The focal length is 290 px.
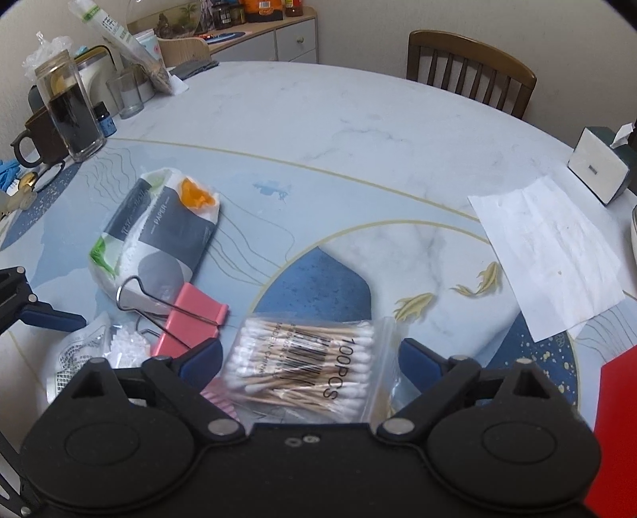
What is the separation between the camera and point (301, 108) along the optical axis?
343 millimetres

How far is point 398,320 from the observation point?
18.1 cm

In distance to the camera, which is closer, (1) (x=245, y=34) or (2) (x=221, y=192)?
(2) (x=221, y=192)

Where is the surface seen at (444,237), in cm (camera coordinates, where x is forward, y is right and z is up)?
(21.7, 10.5, 2.7)

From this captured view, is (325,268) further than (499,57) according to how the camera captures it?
No

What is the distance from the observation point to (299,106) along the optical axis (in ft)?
1.135

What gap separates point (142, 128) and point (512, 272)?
1.624 feet

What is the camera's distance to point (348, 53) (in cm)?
91.2

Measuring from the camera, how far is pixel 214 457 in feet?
0.155

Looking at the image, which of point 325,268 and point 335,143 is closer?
point 325,268

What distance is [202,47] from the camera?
493 mm

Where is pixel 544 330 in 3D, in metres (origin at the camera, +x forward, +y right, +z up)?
(0.167, 0.172, -0.043)

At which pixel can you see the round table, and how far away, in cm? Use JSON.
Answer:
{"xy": [359, 132], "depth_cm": 30.4}

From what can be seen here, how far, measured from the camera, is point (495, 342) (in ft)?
0.550

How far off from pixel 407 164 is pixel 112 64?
0.522 m

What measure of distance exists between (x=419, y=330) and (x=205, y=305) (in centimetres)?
13.4

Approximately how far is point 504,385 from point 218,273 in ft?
0.614

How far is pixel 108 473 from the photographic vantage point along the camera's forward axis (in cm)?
3.4
